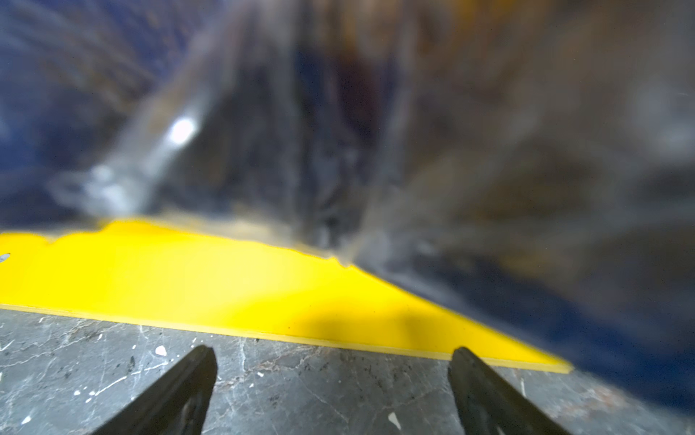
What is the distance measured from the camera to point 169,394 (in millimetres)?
65

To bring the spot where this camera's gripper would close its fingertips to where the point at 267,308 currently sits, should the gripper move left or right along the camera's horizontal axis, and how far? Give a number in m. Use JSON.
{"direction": "left", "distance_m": 0.048}

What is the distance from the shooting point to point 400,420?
0.458 ft

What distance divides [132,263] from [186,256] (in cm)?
4.7

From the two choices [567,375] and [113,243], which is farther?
[113,243]

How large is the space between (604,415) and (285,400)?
0.182 meters

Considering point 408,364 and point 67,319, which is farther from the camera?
point 67,319

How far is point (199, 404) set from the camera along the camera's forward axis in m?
0.081

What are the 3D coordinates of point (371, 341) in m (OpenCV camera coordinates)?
(0.025, 0.078, 0.163)

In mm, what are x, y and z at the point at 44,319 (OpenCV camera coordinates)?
(-229, 76, 192)

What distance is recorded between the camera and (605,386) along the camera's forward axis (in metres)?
0.143

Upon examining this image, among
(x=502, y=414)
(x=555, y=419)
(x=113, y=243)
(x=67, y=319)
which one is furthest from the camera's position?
(x=113, y=243)

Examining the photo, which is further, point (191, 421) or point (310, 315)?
point (310, 315)

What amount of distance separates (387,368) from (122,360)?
183 mm

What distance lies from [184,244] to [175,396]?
0.182m

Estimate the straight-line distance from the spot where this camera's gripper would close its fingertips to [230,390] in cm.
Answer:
10.2

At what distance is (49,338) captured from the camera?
0.600 ft

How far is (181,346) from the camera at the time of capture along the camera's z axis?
17.3 centimetres

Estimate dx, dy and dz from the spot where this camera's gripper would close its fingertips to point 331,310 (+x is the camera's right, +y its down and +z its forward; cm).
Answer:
(0.0, 1.2, 8.0)

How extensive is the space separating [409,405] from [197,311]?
0.523 ft

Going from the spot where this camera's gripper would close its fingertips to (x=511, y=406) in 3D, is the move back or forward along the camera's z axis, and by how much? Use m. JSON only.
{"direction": "back", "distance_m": 0.028}

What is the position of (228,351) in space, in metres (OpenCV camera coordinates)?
(-0.073, 0.087, 0.169)

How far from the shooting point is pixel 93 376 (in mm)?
165

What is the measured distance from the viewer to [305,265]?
0.200 meters

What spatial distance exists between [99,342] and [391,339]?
0.212 m

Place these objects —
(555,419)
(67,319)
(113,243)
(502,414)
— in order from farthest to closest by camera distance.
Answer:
(113,243)
(67,319)
(555,419)
(502,414)

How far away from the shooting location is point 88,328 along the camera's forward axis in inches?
7.31
